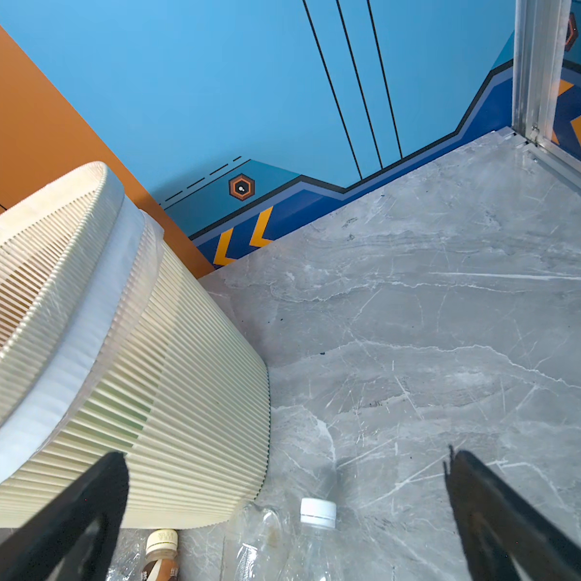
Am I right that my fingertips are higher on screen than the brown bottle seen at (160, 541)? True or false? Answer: true
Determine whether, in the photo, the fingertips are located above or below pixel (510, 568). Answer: above
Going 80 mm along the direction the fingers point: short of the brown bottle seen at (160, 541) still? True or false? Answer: true
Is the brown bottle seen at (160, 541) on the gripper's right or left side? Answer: left
